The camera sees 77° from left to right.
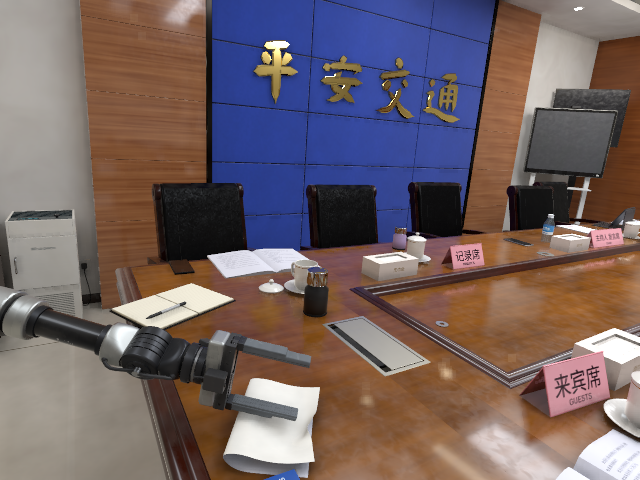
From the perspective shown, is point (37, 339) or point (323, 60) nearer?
point (37, 339)

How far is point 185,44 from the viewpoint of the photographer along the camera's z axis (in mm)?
2755

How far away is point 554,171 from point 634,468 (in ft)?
16.331

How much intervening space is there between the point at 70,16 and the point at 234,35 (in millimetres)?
1020

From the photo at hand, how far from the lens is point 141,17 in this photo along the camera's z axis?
8.497 ft

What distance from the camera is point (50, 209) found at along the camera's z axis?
8.941 feet

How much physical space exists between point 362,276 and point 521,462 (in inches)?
37.56

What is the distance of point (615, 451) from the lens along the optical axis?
712 millimetres

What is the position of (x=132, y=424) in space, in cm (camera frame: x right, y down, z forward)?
(-84.4, 83.0, 181.7)

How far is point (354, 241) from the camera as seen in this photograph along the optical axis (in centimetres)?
264.8

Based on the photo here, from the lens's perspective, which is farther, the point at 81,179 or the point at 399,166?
the point at 399,166

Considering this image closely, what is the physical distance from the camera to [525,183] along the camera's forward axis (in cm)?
530.4

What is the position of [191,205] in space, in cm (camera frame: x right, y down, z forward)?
(-69.8, -18.7, 219.3)

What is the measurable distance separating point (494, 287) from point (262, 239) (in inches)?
84.16

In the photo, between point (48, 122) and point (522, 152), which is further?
point (522, 152)

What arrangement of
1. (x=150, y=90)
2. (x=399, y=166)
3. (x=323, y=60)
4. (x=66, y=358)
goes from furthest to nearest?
(x=399, y=166) > (x=323, y=60) > (x=150, y=90) > (x=66, y=358)

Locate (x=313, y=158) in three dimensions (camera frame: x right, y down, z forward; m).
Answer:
(-0.056, -0.699, 3.466)

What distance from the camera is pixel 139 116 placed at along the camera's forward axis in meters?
2.723

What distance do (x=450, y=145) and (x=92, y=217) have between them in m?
3.392

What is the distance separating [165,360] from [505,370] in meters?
0.829

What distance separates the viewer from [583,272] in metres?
1.951

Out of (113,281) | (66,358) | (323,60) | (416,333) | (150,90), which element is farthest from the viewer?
(323,60)

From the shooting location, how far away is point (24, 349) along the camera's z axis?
7.693ft
